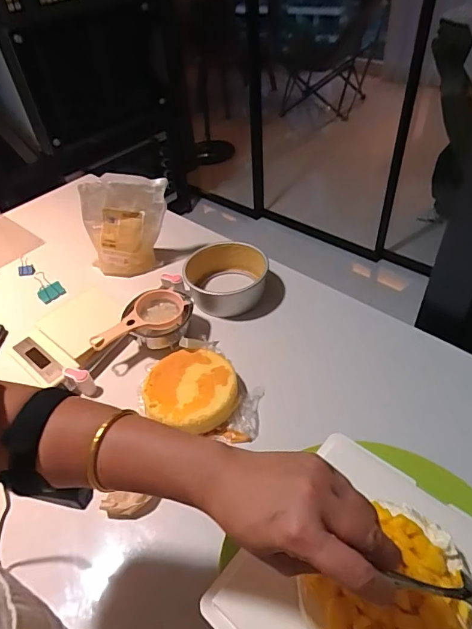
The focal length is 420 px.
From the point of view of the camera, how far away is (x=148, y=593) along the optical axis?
1.950 feet

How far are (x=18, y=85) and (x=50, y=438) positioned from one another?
1715 mm

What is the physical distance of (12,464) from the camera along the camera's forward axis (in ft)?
1.044

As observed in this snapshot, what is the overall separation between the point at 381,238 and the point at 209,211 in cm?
102.6

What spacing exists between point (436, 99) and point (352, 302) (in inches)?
76.91

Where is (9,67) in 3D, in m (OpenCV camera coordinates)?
(-0.818, -0.891, 1.537)

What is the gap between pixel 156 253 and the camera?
39.51 inches

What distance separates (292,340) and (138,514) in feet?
1.326

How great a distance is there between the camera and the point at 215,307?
78.7 cm

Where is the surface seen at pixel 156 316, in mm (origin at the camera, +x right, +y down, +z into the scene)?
(-143, 4, 762)

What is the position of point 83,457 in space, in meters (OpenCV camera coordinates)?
(-0.114, 0.107, 0.313)

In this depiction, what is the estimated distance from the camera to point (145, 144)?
2.158 metres

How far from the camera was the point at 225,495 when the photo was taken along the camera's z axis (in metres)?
0.279

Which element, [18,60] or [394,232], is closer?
[18,60]

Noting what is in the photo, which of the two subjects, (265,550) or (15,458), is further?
(15,458)

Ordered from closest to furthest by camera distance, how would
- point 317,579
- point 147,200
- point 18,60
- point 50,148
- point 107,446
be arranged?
1. point 107,446
2. point 317,579
3. point 147,200
4. point 18,60
5. point 50,148

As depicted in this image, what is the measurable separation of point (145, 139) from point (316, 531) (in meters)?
2.196

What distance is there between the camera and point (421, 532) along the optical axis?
1.227 feet

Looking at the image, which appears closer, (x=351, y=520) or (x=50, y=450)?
(x=351, y=520)

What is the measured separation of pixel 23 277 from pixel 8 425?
0.755 meters

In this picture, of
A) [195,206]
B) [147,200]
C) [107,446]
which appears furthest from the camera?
[195,206]

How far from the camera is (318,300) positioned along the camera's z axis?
0.787 metres

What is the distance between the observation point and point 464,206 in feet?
2.167
